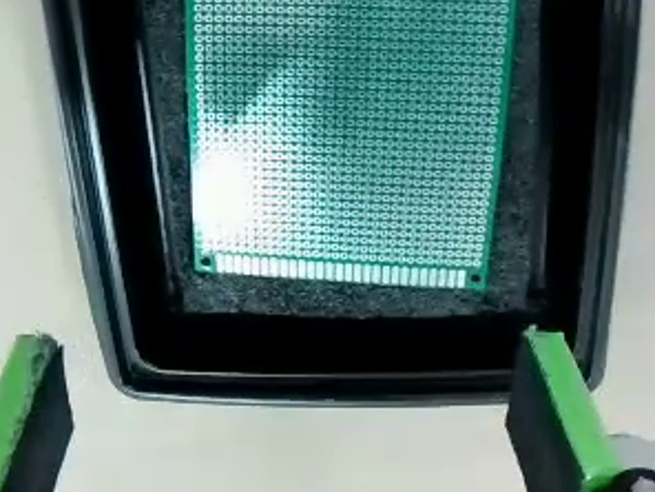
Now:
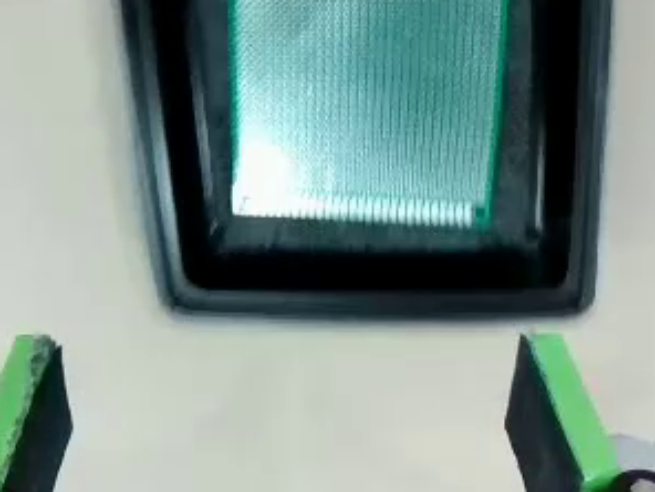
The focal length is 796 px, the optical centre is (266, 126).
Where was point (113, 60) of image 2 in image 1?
[56, 98]
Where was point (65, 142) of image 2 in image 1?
[5, 188]
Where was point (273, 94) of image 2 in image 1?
[236, 141]
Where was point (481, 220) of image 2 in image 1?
[477, 286]
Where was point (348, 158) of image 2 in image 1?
[323, 213]
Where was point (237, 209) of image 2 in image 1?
[197, 270]
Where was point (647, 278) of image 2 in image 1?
out of view
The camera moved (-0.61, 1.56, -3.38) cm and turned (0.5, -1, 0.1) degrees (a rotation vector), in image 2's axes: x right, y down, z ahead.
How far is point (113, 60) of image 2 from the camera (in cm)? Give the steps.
Match in image 1: (56, 98)
Lens distortion: small
With the camera's turn undone = (56, 98) rotated by (-0.5, 1, -0.1) degrees = (71, 105)
Shift in y = 105 − 60 = 45 px
Pixels from centre = 105 − 126 = -21 px
Depth = (focal length × move down − pixels from centre × move ahead) ÷ shift = (796 × 1.56 − (-21) × (-3.38)) ÷ 45 = (1241.76 − 70.98) ÷ 45 = 1170.78 ÷ 45 = 26.0 cm
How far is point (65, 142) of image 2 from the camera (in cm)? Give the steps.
Match in image 1: (5, 188)
Lens distortion: too large to triangulate
Estimated depth ≈ 26.9 cm
